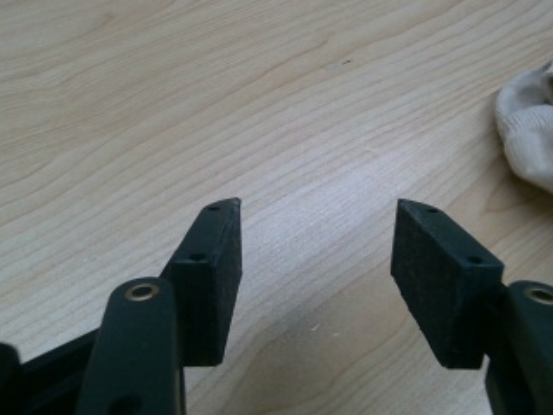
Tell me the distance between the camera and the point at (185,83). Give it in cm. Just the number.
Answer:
19.5
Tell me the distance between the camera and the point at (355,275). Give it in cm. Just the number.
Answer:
13.9
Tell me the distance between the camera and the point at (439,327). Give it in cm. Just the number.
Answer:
7.7
